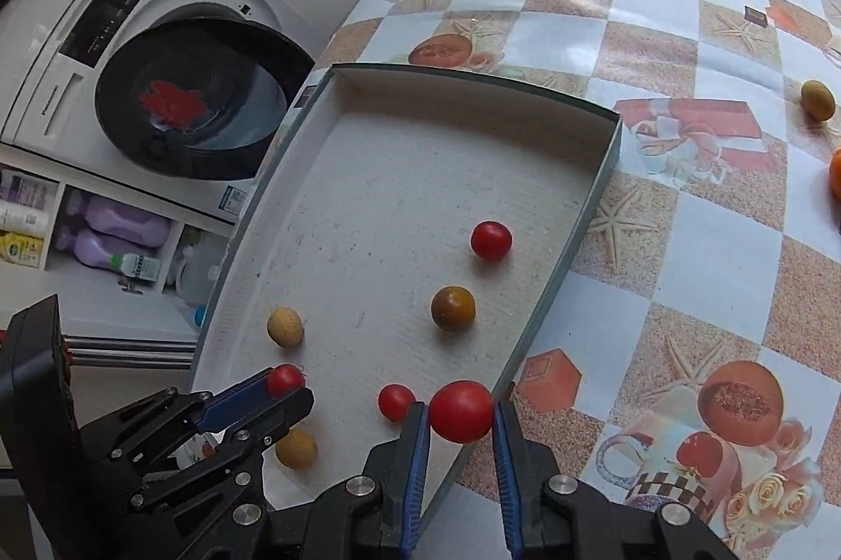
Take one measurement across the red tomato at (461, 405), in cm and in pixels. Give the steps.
Actual size: about 2.1 cm
Edges: (461, 380), (461, 443)
Size in pixels = 443 - 380 = 63 px
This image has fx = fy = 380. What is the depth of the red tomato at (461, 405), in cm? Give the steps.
Depth = focal length * actual size / size in pixels = 380 * 2.1 / 63 = 12.7 cm
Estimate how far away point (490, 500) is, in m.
0.19
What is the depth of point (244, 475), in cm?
12.4
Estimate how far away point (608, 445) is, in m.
0.17
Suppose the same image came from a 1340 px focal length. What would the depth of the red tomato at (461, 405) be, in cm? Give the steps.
Depth = focal length * actual size / size in pixels = 1340 * 2.1 / 63 = 44.7 cm
